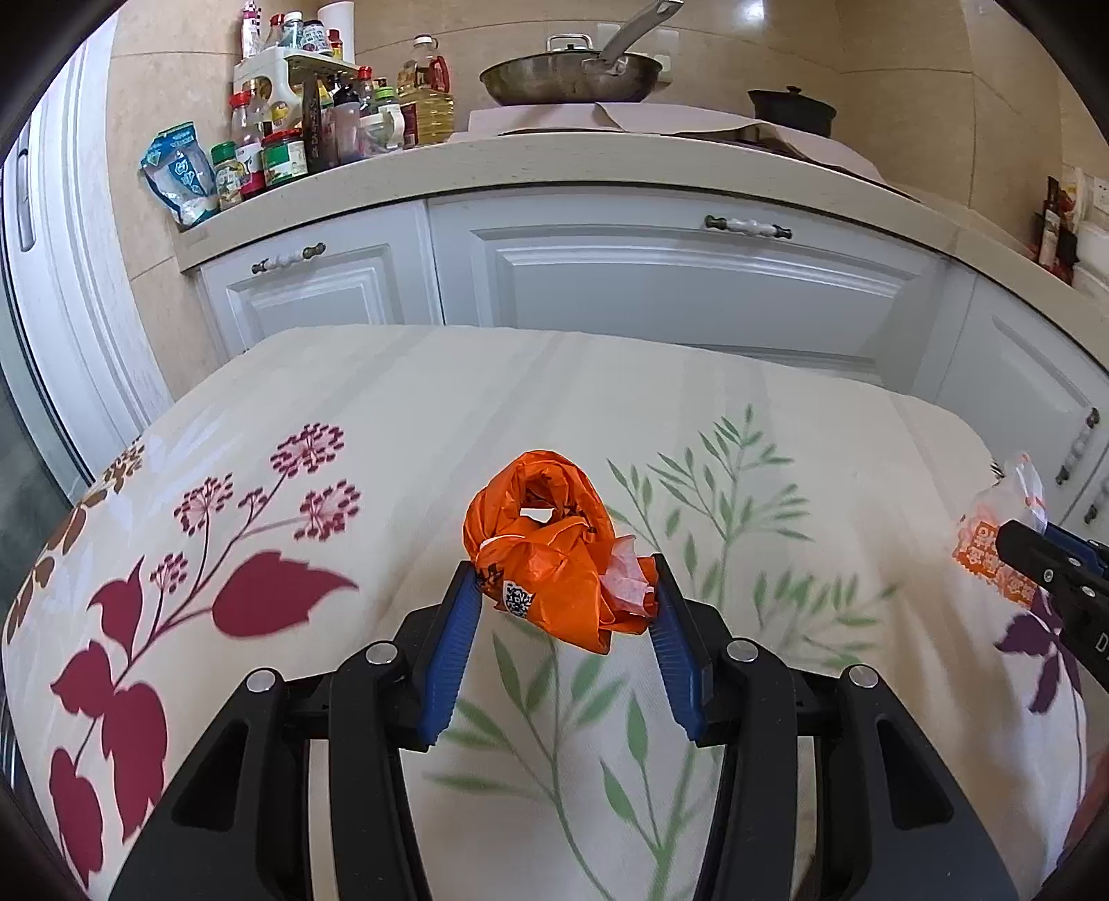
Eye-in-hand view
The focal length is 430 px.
Question: how long is the crumpled orange plastic bag
Answer in inches. Round it. Digits only.
Answer: 2

Question: How far does the flowered tablecloth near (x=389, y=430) sit from the counter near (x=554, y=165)? Answer in inches. Round it. Digits only.
Answer: 14

Question: Would a ruler show the crumpled orange plastic bag as wider than 2 inches? Yes or no?
Answer: no

